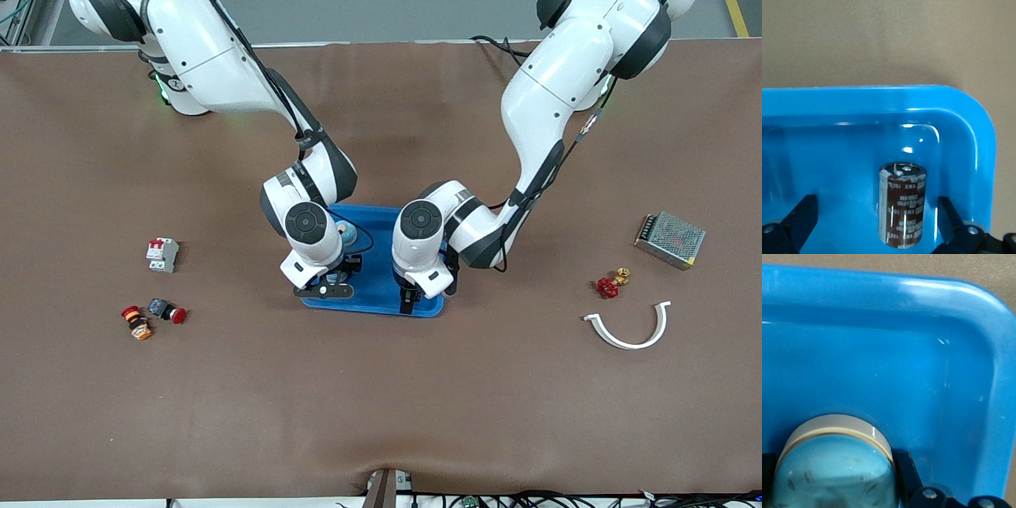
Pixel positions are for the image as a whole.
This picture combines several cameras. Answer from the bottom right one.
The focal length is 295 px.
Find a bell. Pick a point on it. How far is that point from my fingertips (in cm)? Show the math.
Where the fingertips would meet: at (835, 464), depth ≈ 16.4 cm
Bell: at (836, 478), depth ≈ 12.0 cm
Ahead = object depth - fingertip depth = 12.0 - 16.4 = -4.4 cm
Right of the fingertips ≈ 0.3 cm
Down from the fingertips ≈ -1.0 cm
Distance = √(ahead² + right² + down²) = √((-4.4)² + 0.3² + (-1.0)²) = 4.5 cm
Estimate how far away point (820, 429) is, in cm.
13.7
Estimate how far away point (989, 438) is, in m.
0.12
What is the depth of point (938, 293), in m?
0.11
